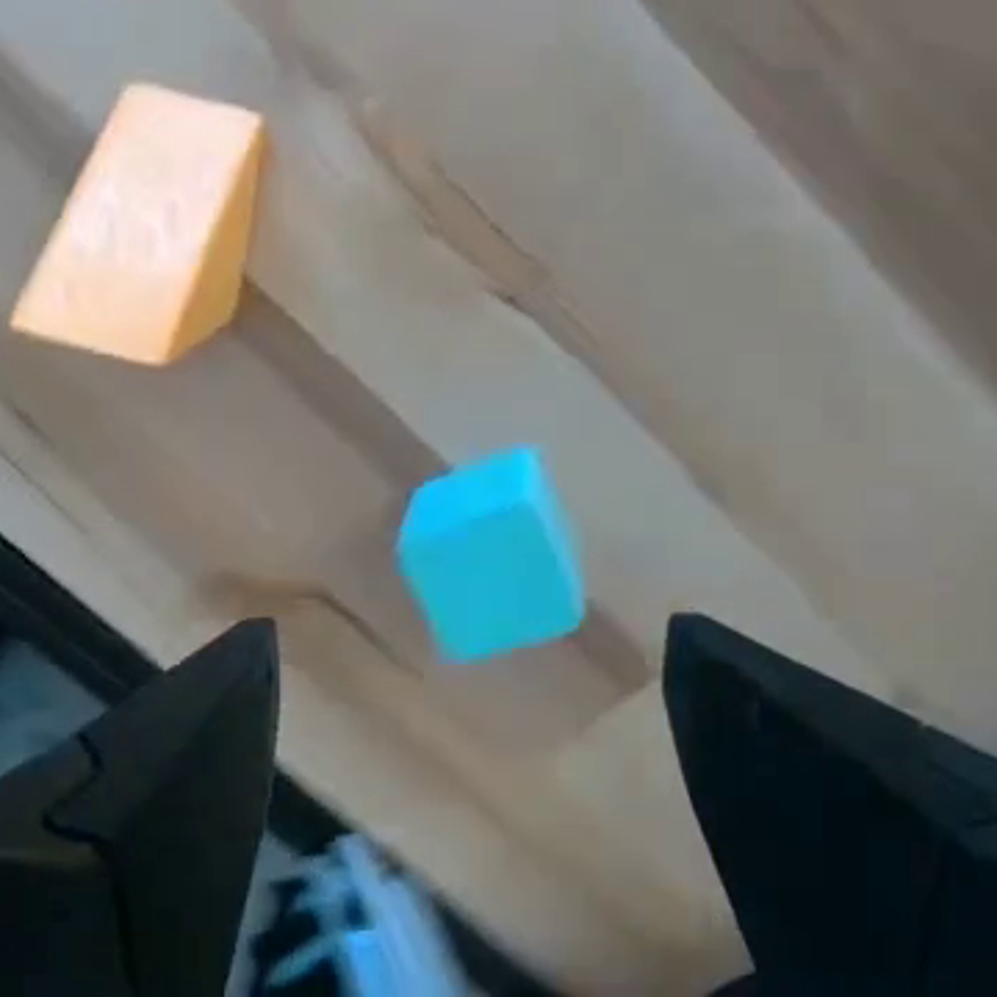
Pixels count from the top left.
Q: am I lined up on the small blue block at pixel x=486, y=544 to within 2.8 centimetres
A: Yes.
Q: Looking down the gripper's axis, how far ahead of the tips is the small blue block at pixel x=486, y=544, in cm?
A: 6.1 centimetres.
